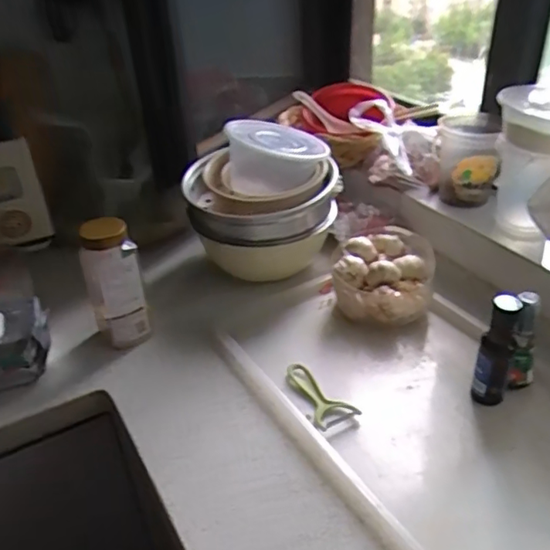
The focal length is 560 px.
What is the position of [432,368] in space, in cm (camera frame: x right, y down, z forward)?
(22.3, 13.2, 79.7)

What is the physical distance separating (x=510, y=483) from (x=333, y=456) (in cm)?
21.5

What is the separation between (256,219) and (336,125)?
1.313 feet

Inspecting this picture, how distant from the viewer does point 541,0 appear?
2.768 feet

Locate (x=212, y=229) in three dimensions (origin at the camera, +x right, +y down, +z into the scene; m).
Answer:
(-0.099, -0.073, 0.887)

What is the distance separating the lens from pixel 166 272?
41.44 inches

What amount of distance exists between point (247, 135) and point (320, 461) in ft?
1.691

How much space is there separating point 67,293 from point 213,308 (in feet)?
0.937

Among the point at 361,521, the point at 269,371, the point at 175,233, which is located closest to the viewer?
the point at 361,521

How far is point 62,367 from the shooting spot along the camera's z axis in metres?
0.834

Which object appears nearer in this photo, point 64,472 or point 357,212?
point 64,472

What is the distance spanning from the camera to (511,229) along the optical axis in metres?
0.899

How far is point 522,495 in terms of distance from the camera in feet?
2.169

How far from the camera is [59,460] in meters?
0.861

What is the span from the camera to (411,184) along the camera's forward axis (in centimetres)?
103.0

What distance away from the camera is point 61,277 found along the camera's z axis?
1.028m

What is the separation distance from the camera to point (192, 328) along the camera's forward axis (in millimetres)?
930

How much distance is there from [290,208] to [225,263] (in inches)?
6.15

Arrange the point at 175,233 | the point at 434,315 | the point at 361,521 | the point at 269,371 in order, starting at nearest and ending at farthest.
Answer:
the point at 361,521
the point at 269,371
the point at 434,315
the point at 175,233

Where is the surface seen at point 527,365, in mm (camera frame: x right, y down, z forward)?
(331, 119, 734)

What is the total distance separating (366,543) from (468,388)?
0.273 metres

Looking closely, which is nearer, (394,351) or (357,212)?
(394,351)
